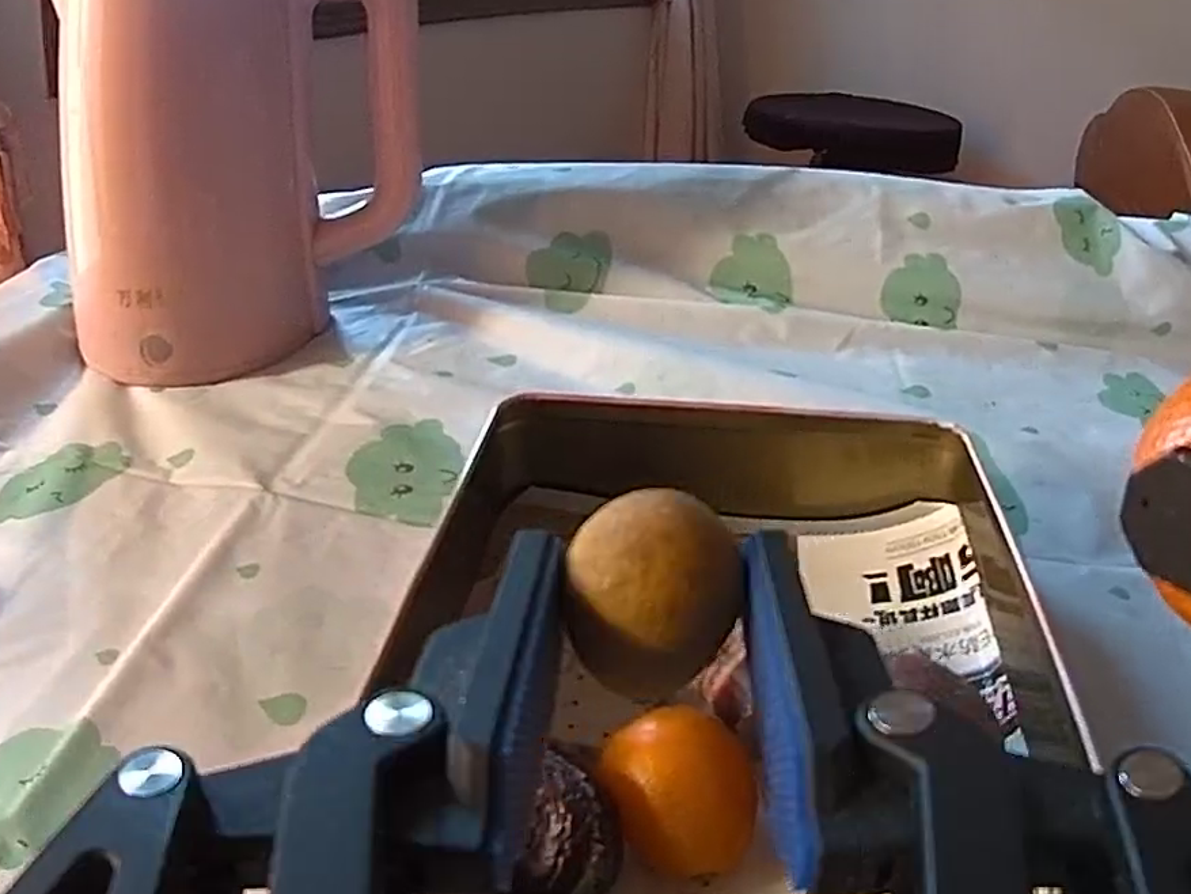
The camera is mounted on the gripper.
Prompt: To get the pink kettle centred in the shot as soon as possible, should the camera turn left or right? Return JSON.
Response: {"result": "left"}

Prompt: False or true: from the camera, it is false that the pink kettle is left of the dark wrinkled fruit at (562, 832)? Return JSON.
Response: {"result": "false"}

